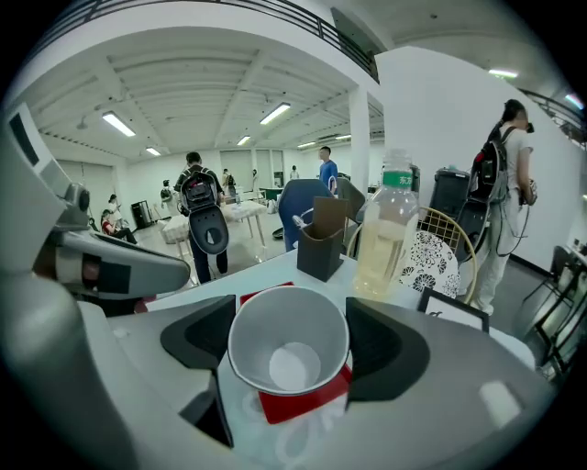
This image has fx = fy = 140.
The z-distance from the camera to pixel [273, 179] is 209.1 inches.
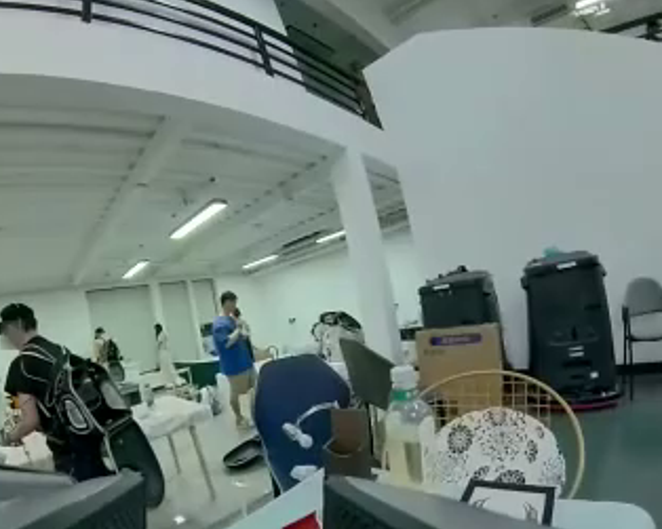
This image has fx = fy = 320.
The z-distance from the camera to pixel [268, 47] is 108.2 inches.
